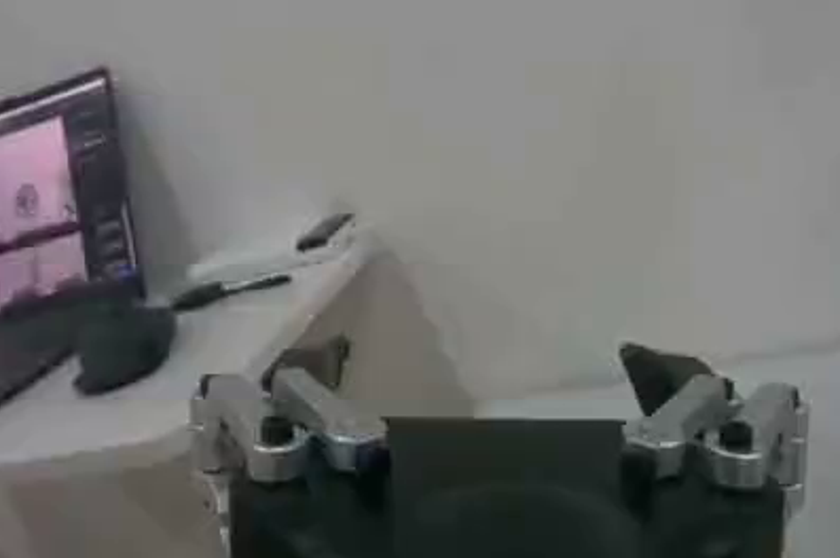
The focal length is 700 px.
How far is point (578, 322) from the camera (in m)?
0.700
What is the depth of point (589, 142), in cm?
65.6
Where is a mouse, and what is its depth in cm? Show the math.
Location: (125, 341)
Endpoints: (79, 349), (168, 349)
Size in the image = 168 - 79 = 89 px
Actual size ≈ 6.5 cm
Depth = focal length · actual size / size in the image = 700 · 6.5 / 89 = 51.1 cm
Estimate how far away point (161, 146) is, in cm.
77.5
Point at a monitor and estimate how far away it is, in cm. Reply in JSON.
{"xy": [3, 189], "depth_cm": 79.2}
